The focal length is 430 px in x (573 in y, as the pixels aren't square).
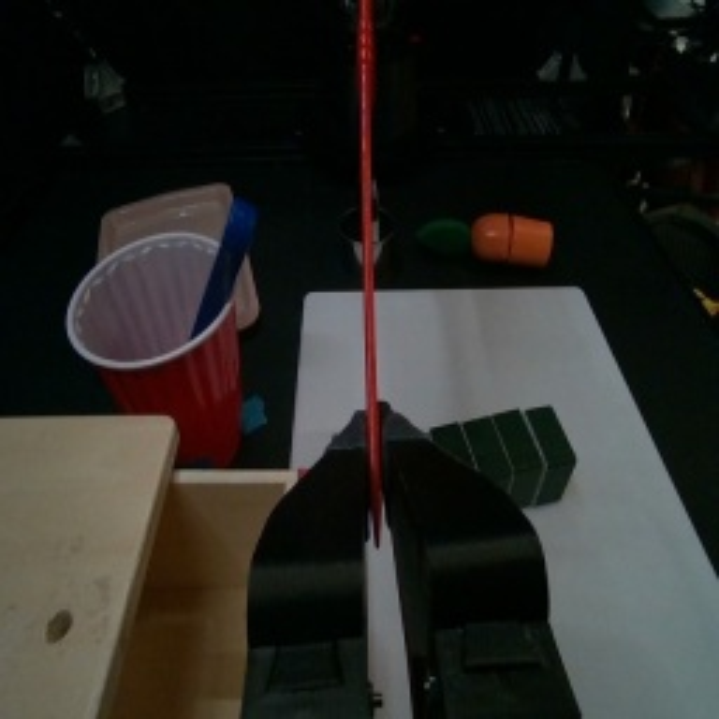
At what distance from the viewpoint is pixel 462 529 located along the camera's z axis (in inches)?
3.09

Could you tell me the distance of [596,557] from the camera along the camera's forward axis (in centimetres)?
24.6

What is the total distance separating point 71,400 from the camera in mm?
332

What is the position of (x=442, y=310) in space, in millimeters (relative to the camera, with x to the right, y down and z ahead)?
(68, -35, 357)

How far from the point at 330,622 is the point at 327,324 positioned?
11.24 inches

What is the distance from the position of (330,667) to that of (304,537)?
1.7cm

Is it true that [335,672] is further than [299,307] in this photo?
No

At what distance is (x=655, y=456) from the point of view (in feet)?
0.930

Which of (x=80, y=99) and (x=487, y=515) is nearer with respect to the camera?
(x=487, y=515)

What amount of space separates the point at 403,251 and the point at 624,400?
0.672 ft

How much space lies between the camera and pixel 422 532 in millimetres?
79

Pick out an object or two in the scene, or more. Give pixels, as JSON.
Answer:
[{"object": "knife", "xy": [366, 256]}]

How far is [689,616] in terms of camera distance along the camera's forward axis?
0.751 ft

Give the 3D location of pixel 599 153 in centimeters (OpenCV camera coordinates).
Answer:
(29.8, -19.9, 53.1)

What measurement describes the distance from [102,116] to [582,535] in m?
0.732

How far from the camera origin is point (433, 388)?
312 millimetres

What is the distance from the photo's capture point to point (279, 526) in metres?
0.081
